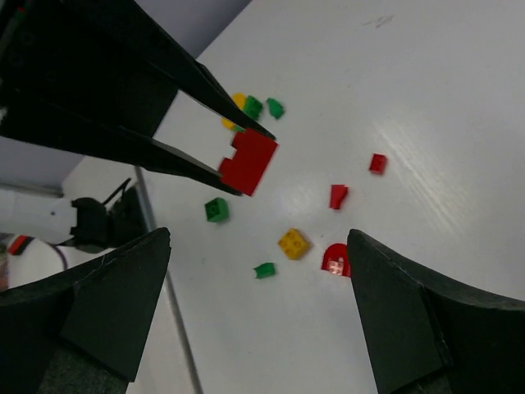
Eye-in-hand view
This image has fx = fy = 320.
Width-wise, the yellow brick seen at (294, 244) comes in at 3.7 cm.
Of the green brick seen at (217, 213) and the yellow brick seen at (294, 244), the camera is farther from the green brick.
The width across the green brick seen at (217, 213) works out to 3.6 cm.
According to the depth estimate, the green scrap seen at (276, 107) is 51.3 cm from the camera.
